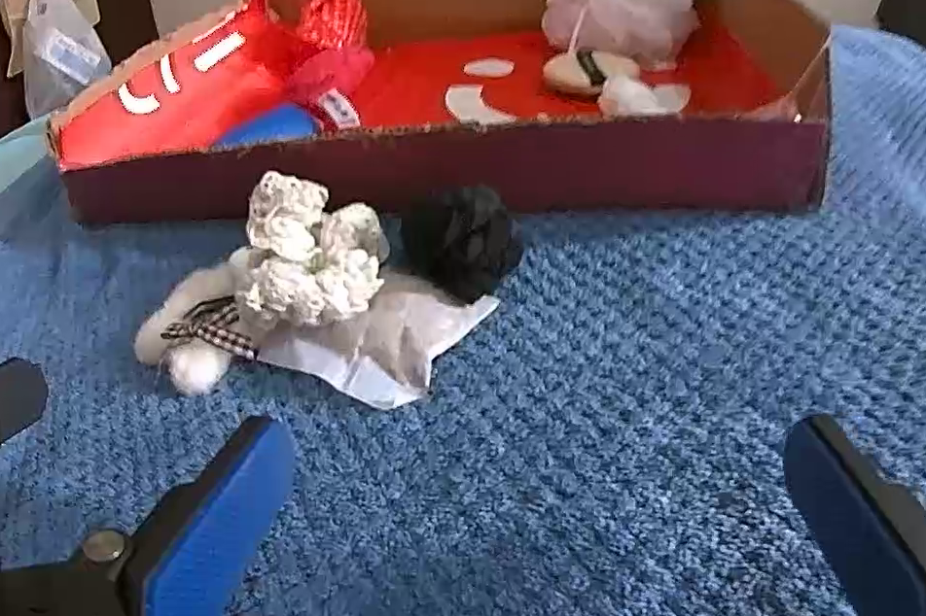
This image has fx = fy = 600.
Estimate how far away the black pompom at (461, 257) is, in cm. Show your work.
Actual size ≈ 3.4 cm
Edges: (437, 195), (479, 300)
Size in the image = √((479 − 437)² + (300 − 195)²) = 113 px
Distance from the camera = focal length × actual size ÷ size in the image = 600 × 3.4 ÷ 113 = 18.1 cm
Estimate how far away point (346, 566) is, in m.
0.113
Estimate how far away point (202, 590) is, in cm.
6.7
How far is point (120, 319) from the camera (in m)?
0.190
